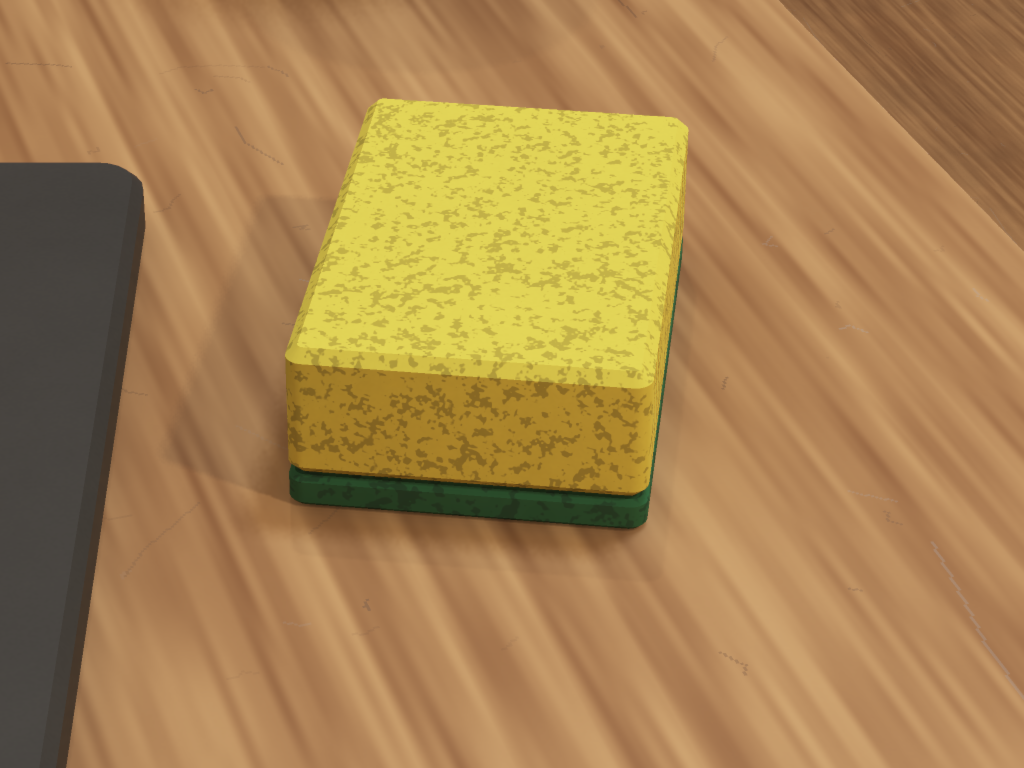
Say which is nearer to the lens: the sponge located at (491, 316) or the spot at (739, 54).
Should be the sponge located at (491, 316).
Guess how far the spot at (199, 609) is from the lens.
47 cm.
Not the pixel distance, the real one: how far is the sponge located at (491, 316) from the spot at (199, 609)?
Around 7 cm, point to point.
